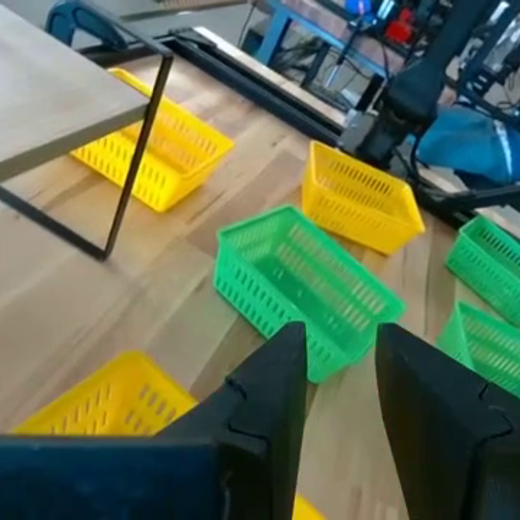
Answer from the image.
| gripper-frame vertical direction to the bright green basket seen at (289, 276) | down |
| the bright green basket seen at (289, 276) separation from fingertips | 37 centimeters |
